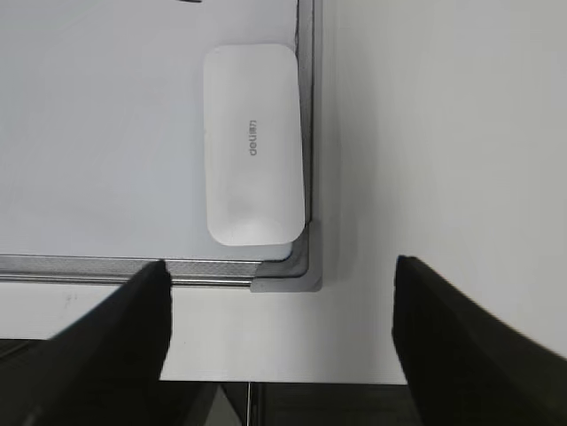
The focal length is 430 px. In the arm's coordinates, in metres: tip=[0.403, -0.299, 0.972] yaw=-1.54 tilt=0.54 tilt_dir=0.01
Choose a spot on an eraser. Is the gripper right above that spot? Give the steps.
Eraser: pixel (252, 147)
Spot straight below the gripper: (273, 263)
Gap right in the image ≈ -0.015 m
Gap up in the image ≈ 0.077 m
Image right, in the arm's axes = (cos(yaw), sin(yaw)) = (cos(-1.54), sin(-1.54)) = (0.031, -1.000)
Image up, in the arm's axes = (-sin(yaw), cos(yaw)) = (1.000, 0.031)
Move = gap right * image right + gap up * image up = -0.015 * (0.031, -1.000) + 0.077 * (1.000, 0.031) = (0.077, 0.017) m
Goal = tip + move = (0.403, -0.299) + (0.077, 0.017) = (0.480, -0.282) m
Length of the move = sqrt(0.077^2 + 0.017^2) = 0.079 m
Lined up (within 0.02 m)? 0.079 >= 0.02, so no
